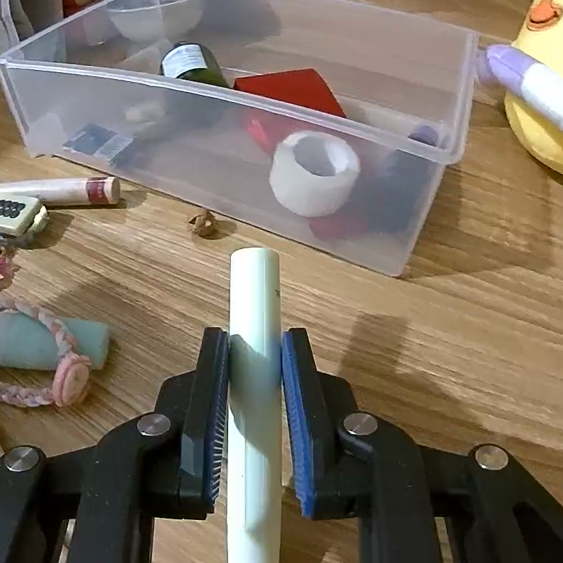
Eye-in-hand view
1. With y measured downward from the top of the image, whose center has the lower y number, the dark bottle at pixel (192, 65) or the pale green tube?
the dark bottle
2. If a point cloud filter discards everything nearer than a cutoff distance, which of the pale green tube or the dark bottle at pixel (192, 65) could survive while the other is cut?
the dark bottle
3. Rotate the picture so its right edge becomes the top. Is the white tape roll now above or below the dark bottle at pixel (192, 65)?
above
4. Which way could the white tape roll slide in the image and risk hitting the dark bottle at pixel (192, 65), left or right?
left
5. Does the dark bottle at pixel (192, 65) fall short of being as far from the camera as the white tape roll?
no
